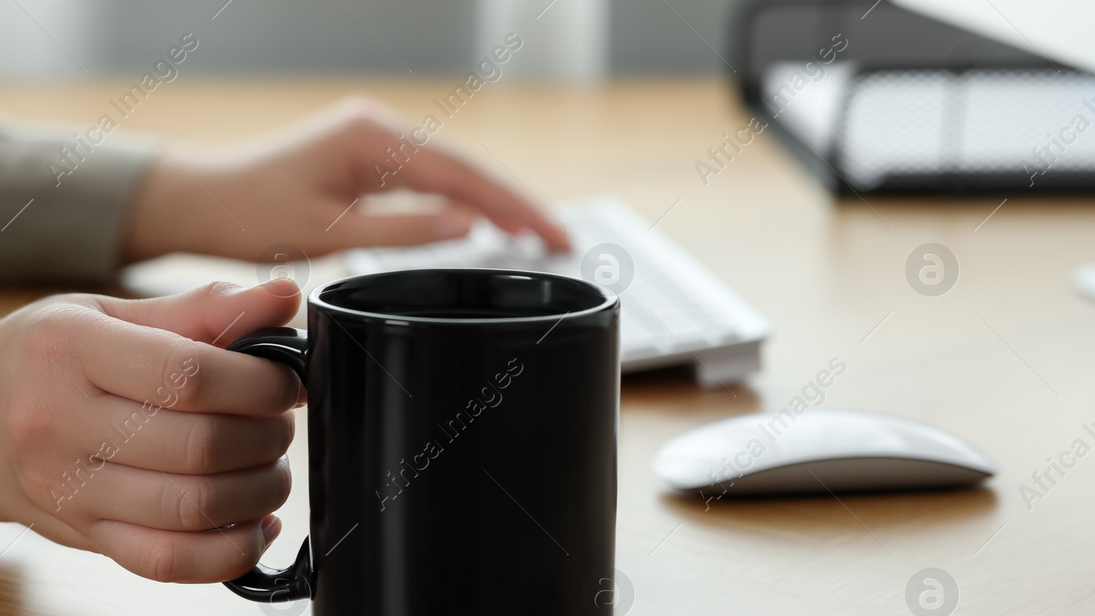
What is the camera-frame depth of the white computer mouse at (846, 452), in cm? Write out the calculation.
Opposite edges: (653, 461), (991, 461)
Real size across the view: about 10.5 cm
Size in pixels = 991 - 653 = 338 px
Focal length: about 2990 px
Distance = focal length * real size / size in pixels = 2990 * 10.5 / 338 = 92.9 cm
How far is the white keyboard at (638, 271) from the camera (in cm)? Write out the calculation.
Opposite edges: (372, 249), (743, 380)
Real size across the view: about 15.0 cm
Size in pixels = sqrt((743 - 372)^2 + (380 - 249)^2) = 393 px
Distance = focal length * real size / size in pixels = 2990 * 15.0 / 393 = 114.1 cm
